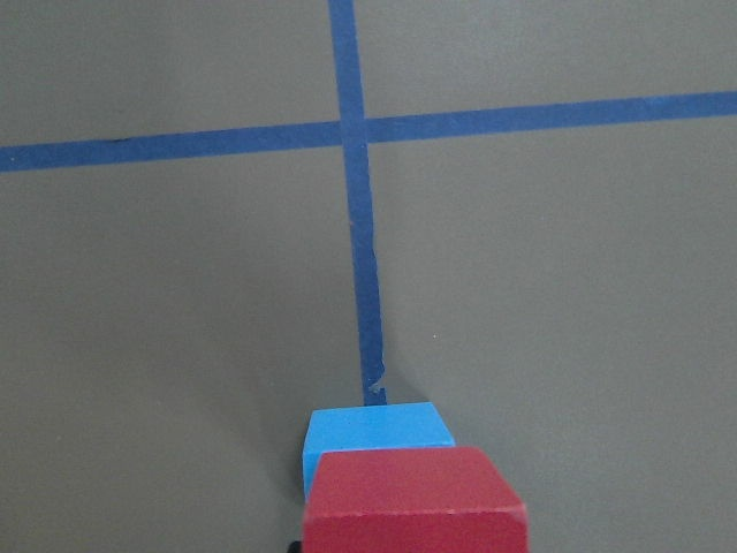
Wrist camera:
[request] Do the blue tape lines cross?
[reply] Yes, they cross.
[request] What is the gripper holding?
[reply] Unclear; no gripper fingers clearly visible.
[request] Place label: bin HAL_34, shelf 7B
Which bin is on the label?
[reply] The label gives bin HAL_34.
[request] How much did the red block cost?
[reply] I can't tell the red block's price from the photo.
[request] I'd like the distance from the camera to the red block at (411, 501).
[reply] Roughly 129 mm.
